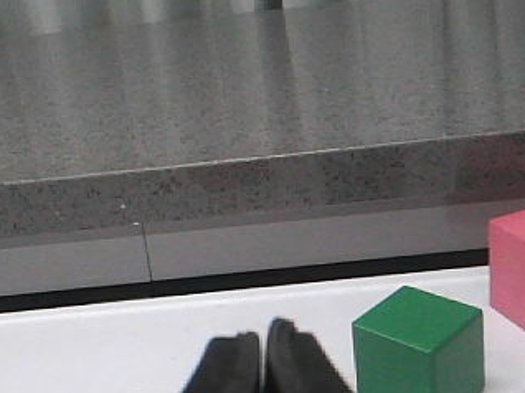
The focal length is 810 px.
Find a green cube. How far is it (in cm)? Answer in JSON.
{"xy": [418, 339], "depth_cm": 39.7}
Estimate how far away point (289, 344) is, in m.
0.114
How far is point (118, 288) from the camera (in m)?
0.583
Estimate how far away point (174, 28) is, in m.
1.080
